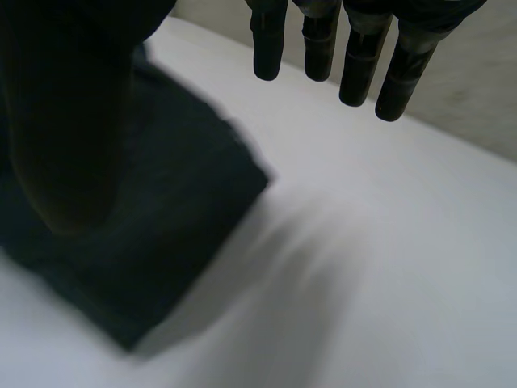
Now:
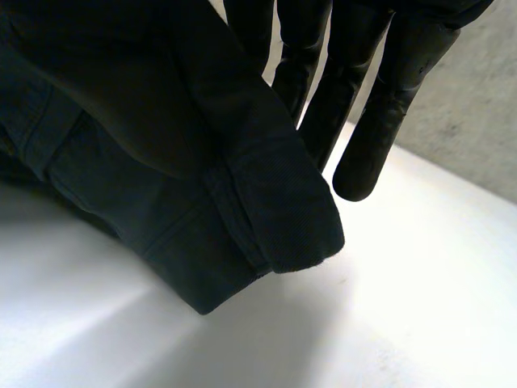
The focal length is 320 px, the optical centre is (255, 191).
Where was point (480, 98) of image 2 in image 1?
[488, 60]
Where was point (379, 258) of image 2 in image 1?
[378, 234]
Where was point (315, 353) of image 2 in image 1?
[316, 324]
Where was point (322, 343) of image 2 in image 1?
[323, 316]
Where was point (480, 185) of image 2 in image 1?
[488, 150]
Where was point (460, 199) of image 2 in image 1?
[464, 167]
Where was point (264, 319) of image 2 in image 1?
[272, 298]
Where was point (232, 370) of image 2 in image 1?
[245, 342]
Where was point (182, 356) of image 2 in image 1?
[204, 333]
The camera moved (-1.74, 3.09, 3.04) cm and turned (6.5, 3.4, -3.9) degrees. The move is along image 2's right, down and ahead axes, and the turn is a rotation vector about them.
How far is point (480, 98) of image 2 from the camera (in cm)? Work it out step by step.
In image 1: (488, 60)
Lens distortion: small
Without the rotation = (488, 60) rotated by (-6.5, -3.4, 3.9) degrees = (459, 119)
Shift in x = 459 - 480 = -21 px
Pixels from centre = 459 - 255 = 204 px
Depth = (focal length * move right - pixels from centre * move ahead) / shift = (320 * (-1.74) - 204 * 3.04) / (-21) = (-556.8 - 620.16) / (-21) = -1176.96 / (-21) = 56.0 cm
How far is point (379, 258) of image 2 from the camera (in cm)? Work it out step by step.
In image 1: (378, 234)
Lens distortion: small
Without the rotation = (378, 234) rotated by (-6.5, -3.4, 3.9) degrees = (355, 278)
Shift in x = 355 - 379 = -24 px
Pixels from centre = 355 - 255 = 100 px
Depth = (focal length * move right - pixels from centre * move ahead) / shift = (320 * (-1.74) - 100 * 3.04) / (-24) = (-556.8 - 304) / (-24) = -860.8 / (-24) = 35.9 cm
